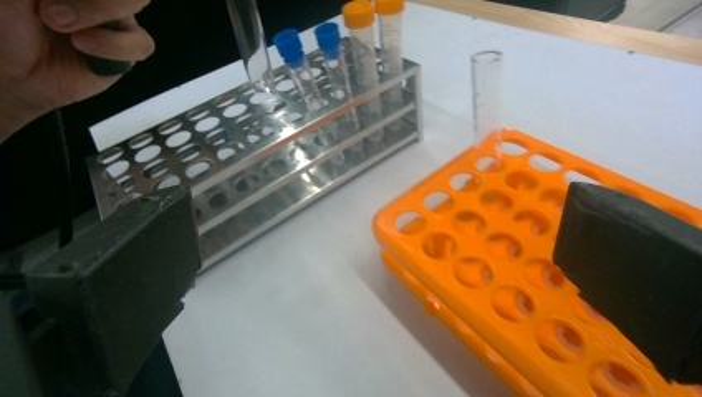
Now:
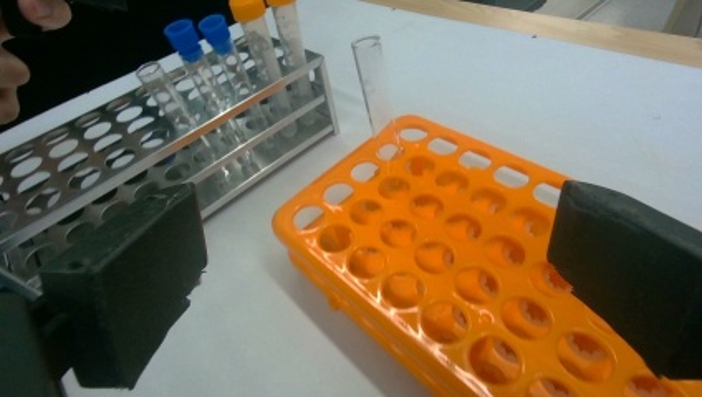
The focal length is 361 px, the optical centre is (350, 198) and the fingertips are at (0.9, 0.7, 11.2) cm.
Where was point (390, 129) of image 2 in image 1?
[489, 141]
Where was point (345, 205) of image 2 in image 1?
[446, 214]
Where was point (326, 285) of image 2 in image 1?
[423, 289]
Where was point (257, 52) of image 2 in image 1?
[358, 57]
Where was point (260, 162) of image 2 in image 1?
[348, 164]
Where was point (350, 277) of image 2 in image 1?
[449, 283]
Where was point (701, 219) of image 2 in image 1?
out of view
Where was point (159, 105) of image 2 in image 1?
[262, 103]
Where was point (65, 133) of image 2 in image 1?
[178, 123]
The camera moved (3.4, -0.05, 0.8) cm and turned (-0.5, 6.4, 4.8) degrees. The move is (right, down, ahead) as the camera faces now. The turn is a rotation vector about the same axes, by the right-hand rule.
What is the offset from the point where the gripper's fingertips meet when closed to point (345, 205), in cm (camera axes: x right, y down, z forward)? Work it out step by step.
In image 1: (446, 214)
Lens distortion: small
Corrected for the turn = (446, 214) rotated by (0.5, -6.4, -4.8) degrees = (405, 204)
Disparity in x = 405 - 345 = 60 px
Pixels from centre = 405 - 350 = 55 px
Depth = (focal length * move right - pixels from centre * move ahead) / disparity = (361 * 3.4 - 55 * 0.8) / 60 = (1227.4 - 44) / 60 = 1183.4 / 60 = 19.7 cm
Right of the camera = (x - centre x) * depth / focal length = (345 - 350) * 19.7 / 361 = -0.3 cm
Down from the camera = (y - centre y) * depth / focal length = (205 - 198) * 19.7 / 361 = 0.4 cm
Offset = (right, down, depth) - fingertips = (-0.3, 0.4, 19.7) - (0.9, 0.7, 11.2) = (-1.2, -0.3, 8.5) cm
If I closed now, would that point be between the fingertips? no
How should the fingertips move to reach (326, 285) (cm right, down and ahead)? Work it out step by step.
In image 1: (423, 289)
Lens distortion: small
Corrected for the turn = (423, 289) rotated by (0.5, -6.4, -4.8) degrees = (389, 279)
Disparity in x = 389 - 326 = 63 px
Pixels from centre = 389 - 350 = 39 px
Depth = (focal length * move right - pixels from centre * move ahead) / disparity = (361 * 3.4 - 39 * 0.8) / 63 = (1227.4 - 31.2) / 63 = 1196.2 / 63 = 19.0 cm
Right of the camera = (x - centre x) * depth / focal length = (326 - 350) * 19.0 / 361 = -1.3 cm
Down from the camera = (y - centre y) * depth / focal length = (285 - 198) * 19.0 / 361 = 4.6 cm
Offset = (right, down, depth) - fingertips = (-1.3, 4.6, 19.0) - (0.9, 0.7, 11.2) = (-2.2, 3.9, 7.8) cm
If I closed now, would that point be between the fingertips? no
